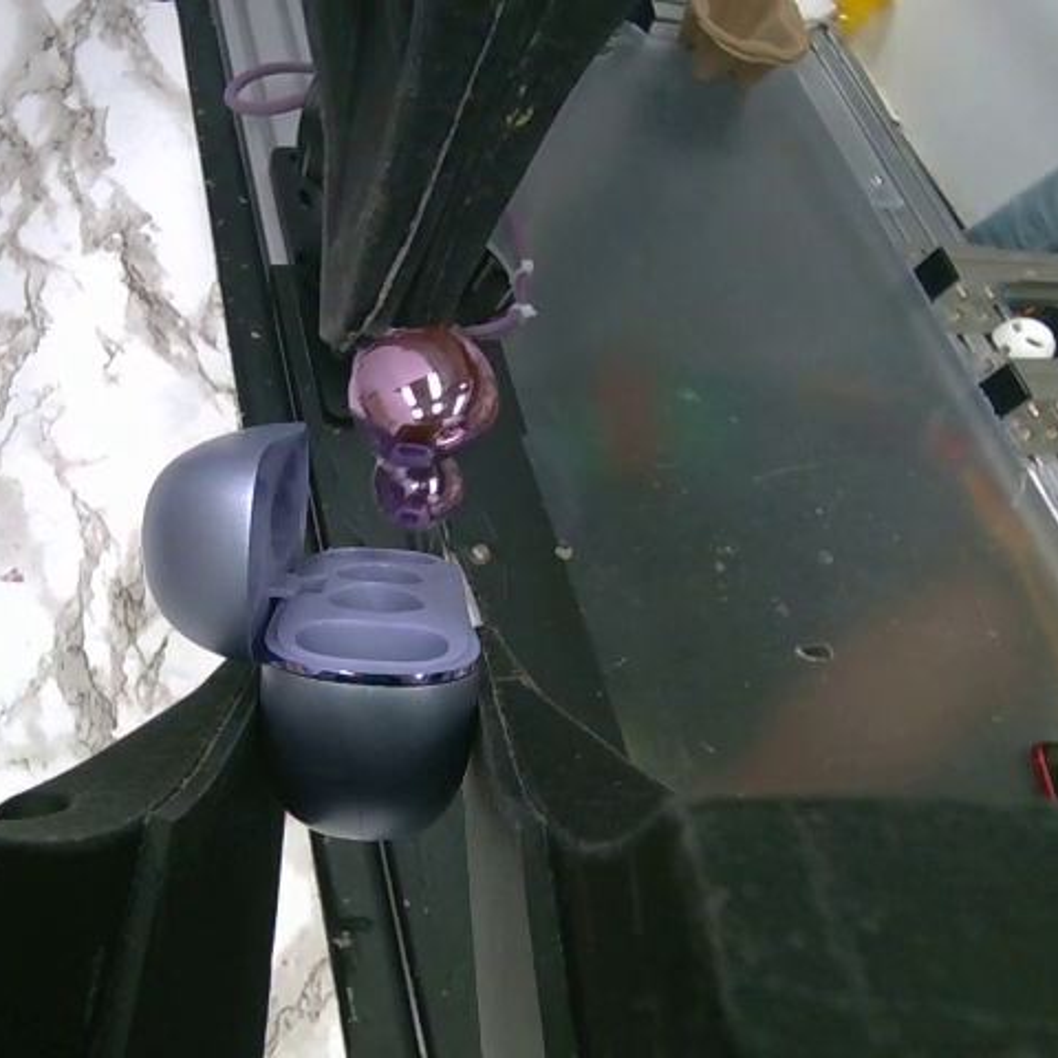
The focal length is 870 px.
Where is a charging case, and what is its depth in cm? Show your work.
Pixel: (358, 638)
Opposite edges: (213, 440), (446, 806)
Span in the image = sqrt((446 - 213)^2 + (806 - 440)^2) = 434 px
Real span ≈ 5.3 cm
Distance = focal length * real span / span in the image = 870 * 5.3 / 434 = 10.6 cm
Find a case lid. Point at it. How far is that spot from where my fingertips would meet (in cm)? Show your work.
Where the fingertips would meet: pixel (378, 648), depth ≈ 14.9 cm
Case lid: pixel (225, 508), depth ≈ 9.9 cm
Ahead = object depth - fingertip depth = 9.9 - 14.9 = -5.0 cm
Right of the fingertips ≈ -1.5 cm
Down from the fingertips ≈ -2.2 cm
Distance = sqrt(ahead^2 + right^2 + down^2) = sqrt((-5.0)^2 + (-1.5)^2 + (-2.2)^2) = 5.7 cm
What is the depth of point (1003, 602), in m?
0.533
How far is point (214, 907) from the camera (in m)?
0.083
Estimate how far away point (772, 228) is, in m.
0.646
